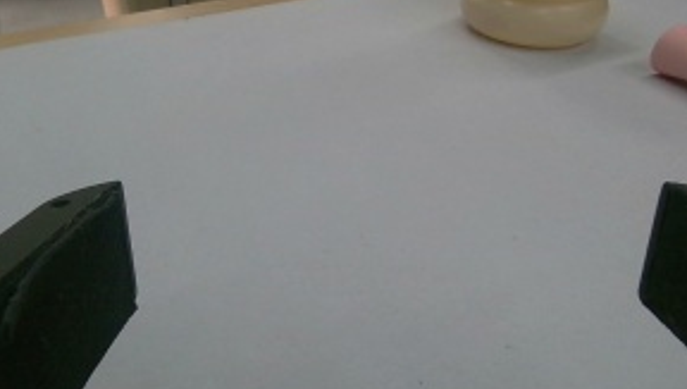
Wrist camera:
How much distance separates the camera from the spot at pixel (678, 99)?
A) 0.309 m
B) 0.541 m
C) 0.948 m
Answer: A
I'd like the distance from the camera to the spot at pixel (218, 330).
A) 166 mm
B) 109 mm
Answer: A
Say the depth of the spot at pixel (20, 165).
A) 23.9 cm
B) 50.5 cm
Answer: A
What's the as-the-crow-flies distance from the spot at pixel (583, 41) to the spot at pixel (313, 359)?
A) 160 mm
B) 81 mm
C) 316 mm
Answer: C
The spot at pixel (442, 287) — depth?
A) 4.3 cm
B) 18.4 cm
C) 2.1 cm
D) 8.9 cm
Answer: B
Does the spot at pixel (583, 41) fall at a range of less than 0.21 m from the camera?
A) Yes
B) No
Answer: B
